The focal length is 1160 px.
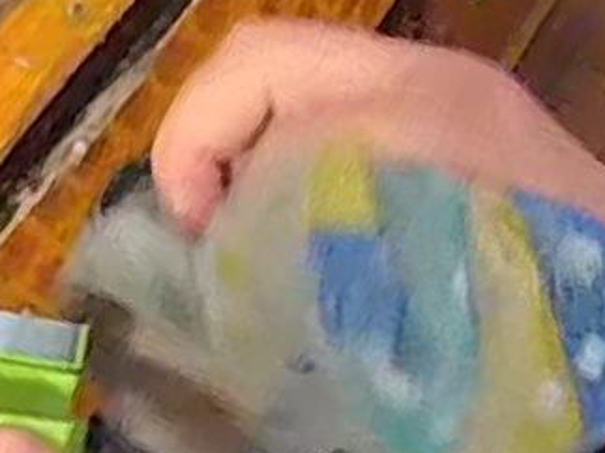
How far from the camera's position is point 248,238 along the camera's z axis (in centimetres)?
23.9

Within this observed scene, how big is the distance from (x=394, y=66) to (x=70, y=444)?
0.107 meters

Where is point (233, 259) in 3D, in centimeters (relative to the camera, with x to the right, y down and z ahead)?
(-1.4, 0.7, 23.7)

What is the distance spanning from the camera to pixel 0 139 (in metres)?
0.457

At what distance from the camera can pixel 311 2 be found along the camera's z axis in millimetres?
622

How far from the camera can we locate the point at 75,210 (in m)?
0.500

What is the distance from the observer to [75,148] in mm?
489

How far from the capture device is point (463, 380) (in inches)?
8.53

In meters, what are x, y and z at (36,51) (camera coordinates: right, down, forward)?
(-0.104, -0.068, 0.471)

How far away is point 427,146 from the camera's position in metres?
0.243

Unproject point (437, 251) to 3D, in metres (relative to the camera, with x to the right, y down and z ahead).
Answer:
(0.025, 0.005, 0.218)

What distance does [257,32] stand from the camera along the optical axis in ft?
0.844

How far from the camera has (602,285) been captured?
243 millimetres
